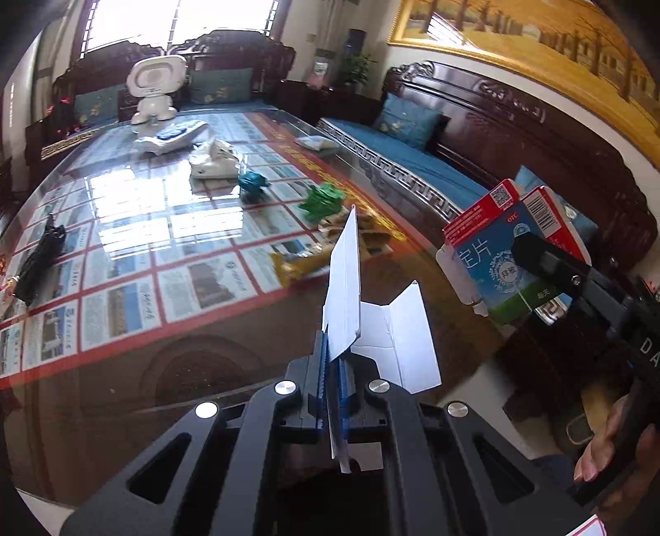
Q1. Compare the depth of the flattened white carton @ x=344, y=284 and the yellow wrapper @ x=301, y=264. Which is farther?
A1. yellow wrapper

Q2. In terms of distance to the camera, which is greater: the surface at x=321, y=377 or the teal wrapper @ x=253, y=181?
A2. teal wrapper @ x=253, y=181

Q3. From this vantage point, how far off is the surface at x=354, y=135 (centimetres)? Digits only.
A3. 128

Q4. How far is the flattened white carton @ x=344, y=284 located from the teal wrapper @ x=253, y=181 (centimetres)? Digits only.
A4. 32

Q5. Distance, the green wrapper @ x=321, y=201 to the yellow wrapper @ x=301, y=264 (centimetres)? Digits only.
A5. 14

